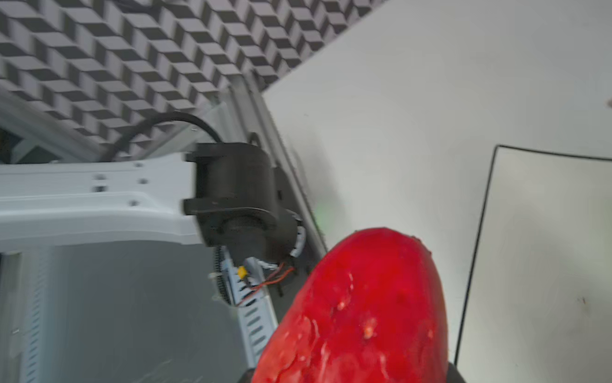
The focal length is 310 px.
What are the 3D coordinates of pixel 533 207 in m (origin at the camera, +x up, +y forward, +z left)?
(-0.014, 0.276, -0.214)

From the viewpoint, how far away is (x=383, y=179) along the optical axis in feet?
1.164

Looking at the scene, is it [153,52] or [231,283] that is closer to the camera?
[231,283]

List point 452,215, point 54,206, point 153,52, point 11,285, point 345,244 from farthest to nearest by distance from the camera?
1. point 11,285
2. point 153,52
3. point 452,215
4. point 54,206
5. point 345,244

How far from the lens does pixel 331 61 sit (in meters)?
0.476

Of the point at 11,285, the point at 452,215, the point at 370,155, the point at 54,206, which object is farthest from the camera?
the point at 11,285

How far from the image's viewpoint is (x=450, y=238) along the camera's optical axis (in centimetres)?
29.7

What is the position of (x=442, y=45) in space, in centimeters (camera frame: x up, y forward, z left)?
(17.6, 39.7, -17.8)

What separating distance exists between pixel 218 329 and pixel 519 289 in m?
0.315

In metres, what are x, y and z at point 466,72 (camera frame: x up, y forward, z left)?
(0.133, 0.365, -0.194)

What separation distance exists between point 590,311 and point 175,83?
57.9 centimetres

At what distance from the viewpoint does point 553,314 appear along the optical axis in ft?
0.781

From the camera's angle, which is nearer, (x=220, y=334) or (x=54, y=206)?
(x=54, y=206)

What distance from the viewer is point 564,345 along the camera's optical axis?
8.97 inches

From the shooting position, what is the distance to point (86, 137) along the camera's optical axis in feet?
1.790

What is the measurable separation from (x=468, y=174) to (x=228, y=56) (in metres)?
0.396

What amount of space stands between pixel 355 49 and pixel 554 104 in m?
0.265

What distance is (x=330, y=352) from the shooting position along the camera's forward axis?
0.231 ft

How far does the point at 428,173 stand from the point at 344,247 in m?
0.274

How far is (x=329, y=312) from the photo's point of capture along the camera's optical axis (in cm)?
7.8

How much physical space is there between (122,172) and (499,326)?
33.2cm

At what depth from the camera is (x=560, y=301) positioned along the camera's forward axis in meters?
0.239

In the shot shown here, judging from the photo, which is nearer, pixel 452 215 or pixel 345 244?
pixel 345 244
